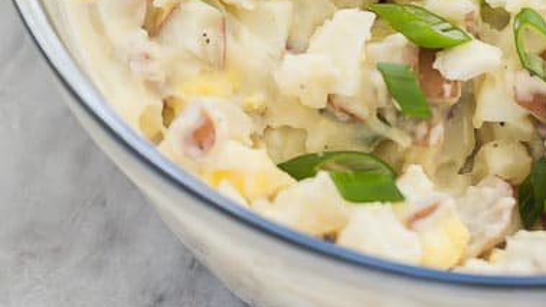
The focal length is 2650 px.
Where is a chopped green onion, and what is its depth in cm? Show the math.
Position in the image: (349, 175)
Opposite edges: (277, 165), (404, 196)
Span in pixels = √((404 − 277)² + (196 − 165)²) = 131 px
Real span ≈ 3.2 cm
Distance from the camera = focal length × real span ÷ span in pixels = 2650 × 3.2 ÷ 131 = 64.7 cm
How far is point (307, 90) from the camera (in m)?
0.658
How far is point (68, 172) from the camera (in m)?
0.738
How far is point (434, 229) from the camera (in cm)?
63.1
